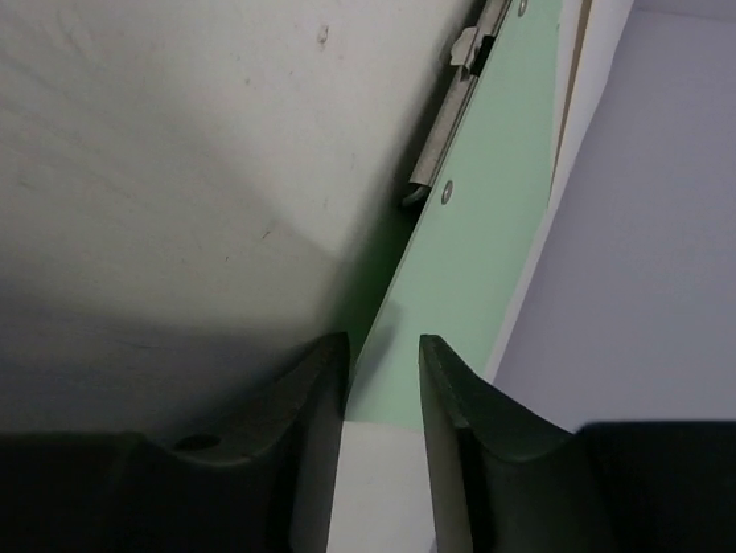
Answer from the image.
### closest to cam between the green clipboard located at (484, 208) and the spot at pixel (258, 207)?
The spot at pixel (258, 207)

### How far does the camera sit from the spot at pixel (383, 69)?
~12.1 cm

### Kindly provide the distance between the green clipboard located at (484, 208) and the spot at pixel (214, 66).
~18.0 cm

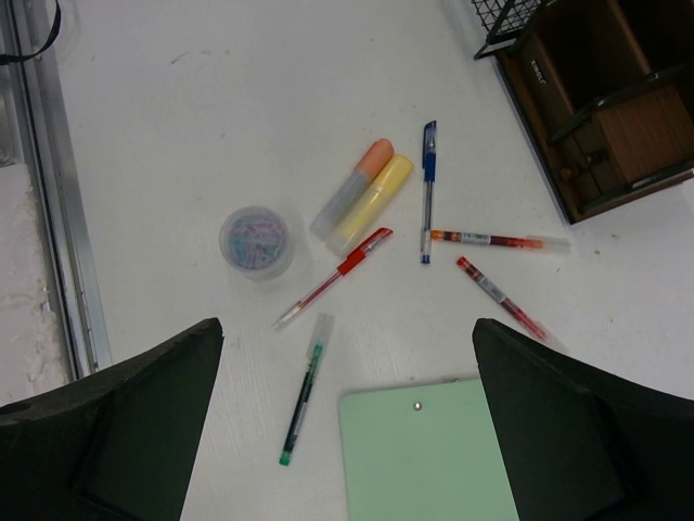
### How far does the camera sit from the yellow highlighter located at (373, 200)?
~41.4 cm

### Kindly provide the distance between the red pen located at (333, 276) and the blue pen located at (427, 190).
~12.9 cm

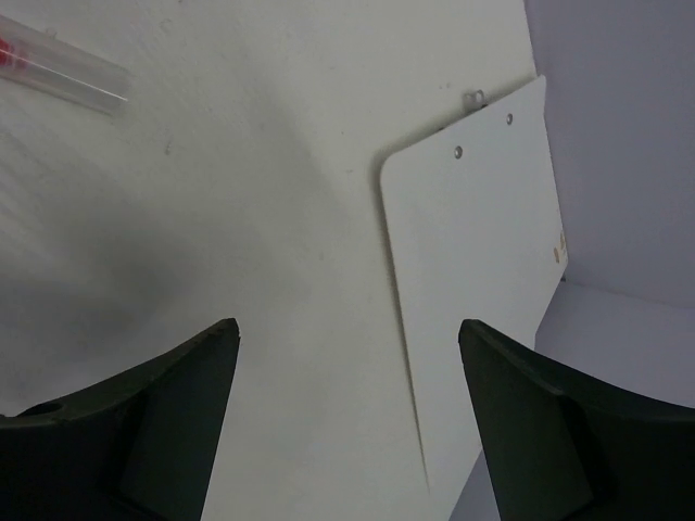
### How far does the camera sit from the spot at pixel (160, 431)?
~8.9 cm

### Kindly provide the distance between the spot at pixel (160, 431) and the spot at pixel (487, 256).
~32.1 cm

